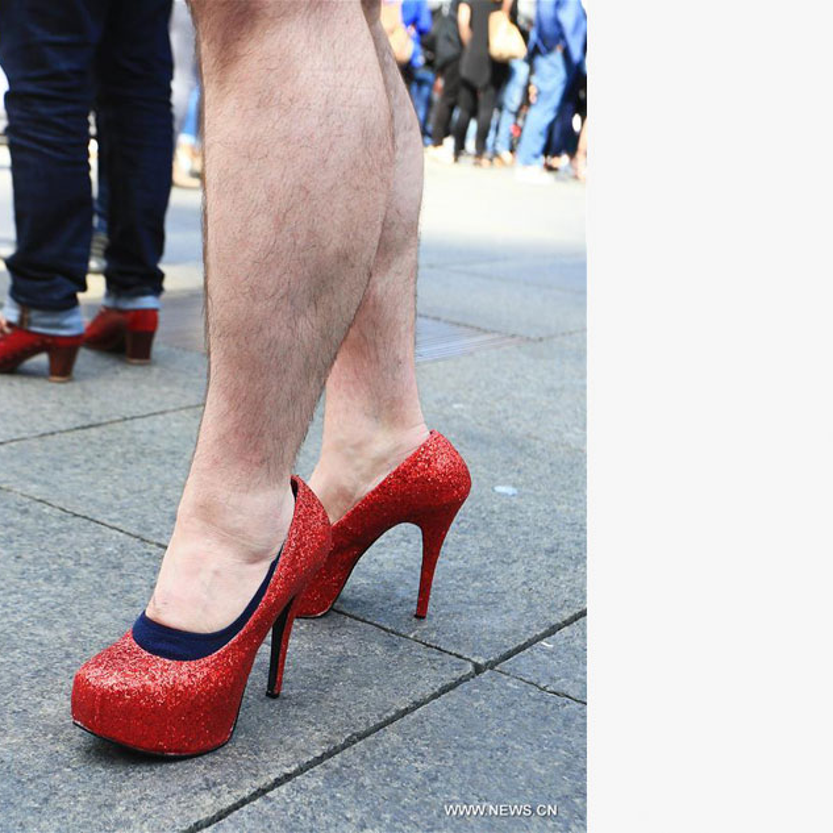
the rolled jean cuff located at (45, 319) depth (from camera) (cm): 325
